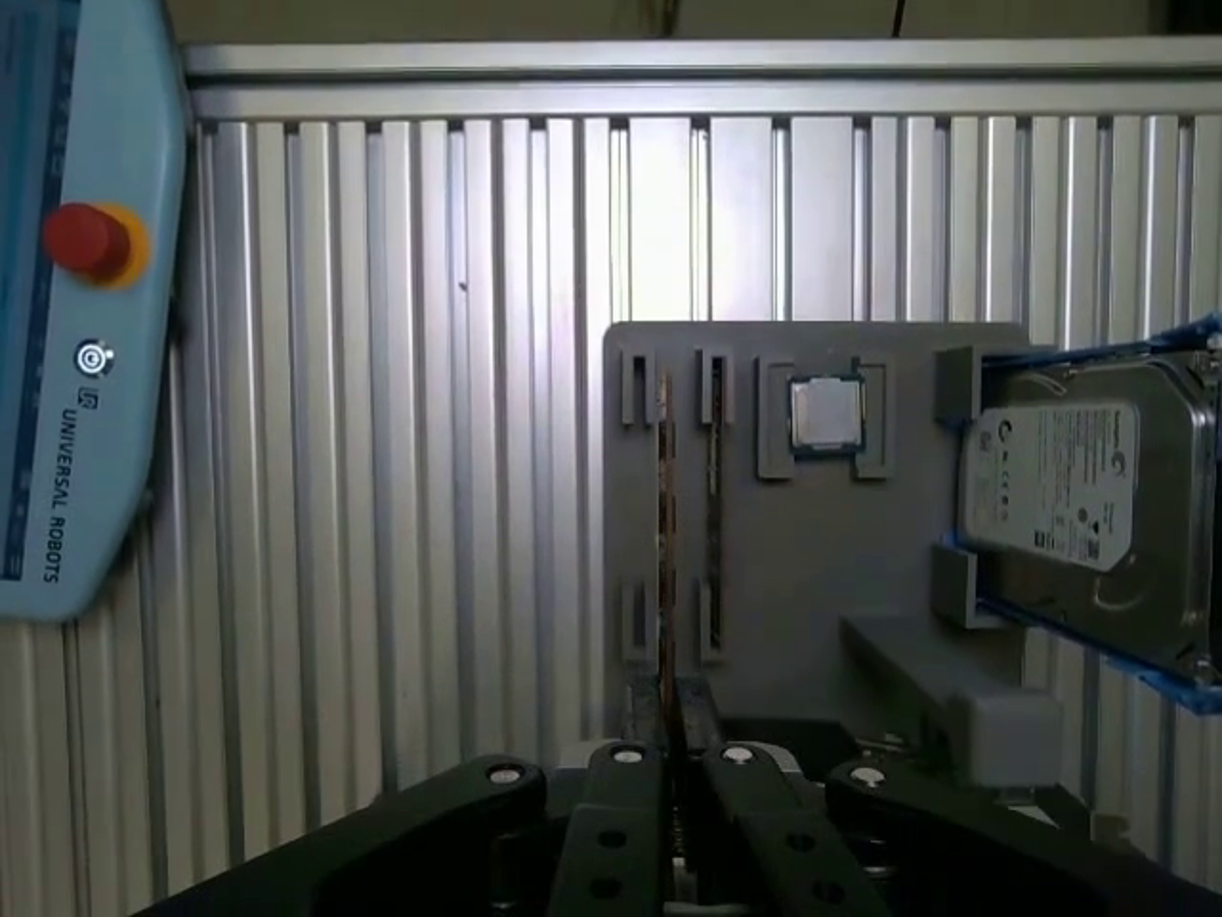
If a card slides sideways across the lens and the square silver chip seen at (825,402) is still visible after the hard drive is hidden, which side did the card come from, right or left? Answer: Right
Compared with the left side of the image, does the right side show less or more of the square silver chip seen at (825,402)? Answer: More
To slip past the hard drive without contact, should the gripper travel along the left or right part of the frame? Answer: Left
